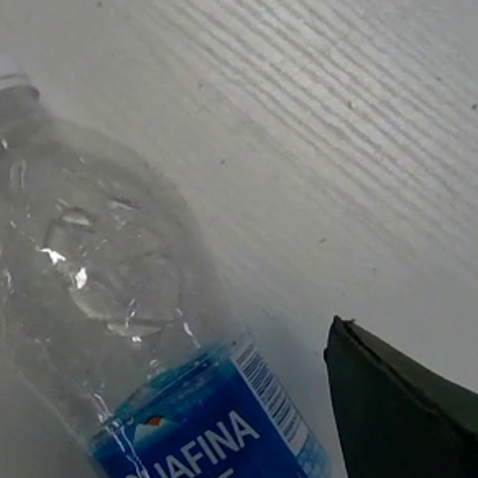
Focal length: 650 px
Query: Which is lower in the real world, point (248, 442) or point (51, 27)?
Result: point (51, 27)
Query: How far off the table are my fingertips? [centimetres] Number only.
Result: 6
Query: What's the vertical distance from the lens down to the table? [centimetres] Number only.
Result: 21
